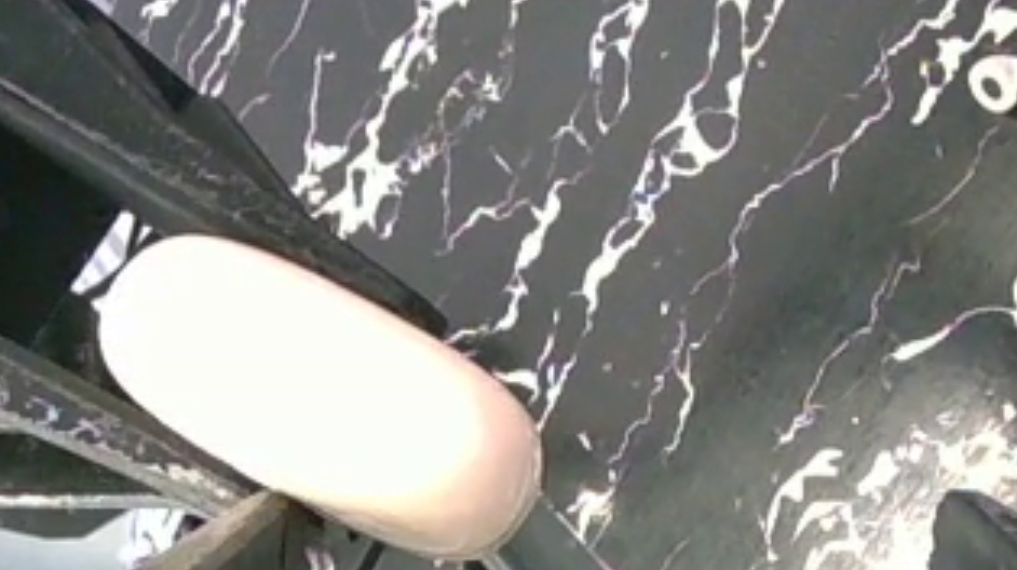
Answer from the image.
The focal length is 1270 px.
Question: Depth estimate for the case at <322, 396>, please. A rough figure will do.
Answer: 14 centimetres

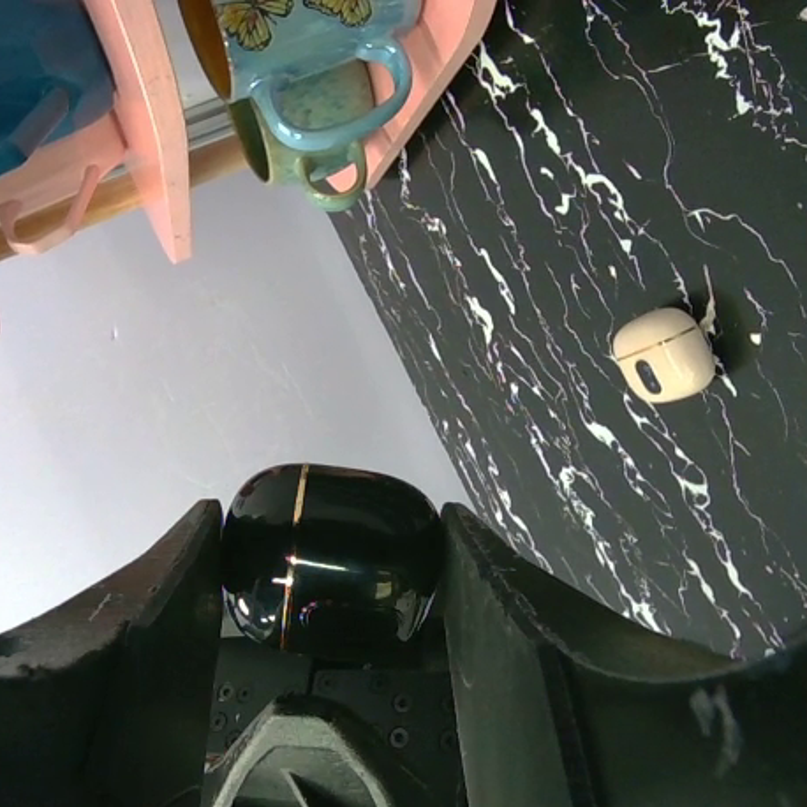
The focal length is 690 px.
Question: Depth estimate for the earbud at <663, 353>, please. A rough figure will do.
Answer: 33 centimetres

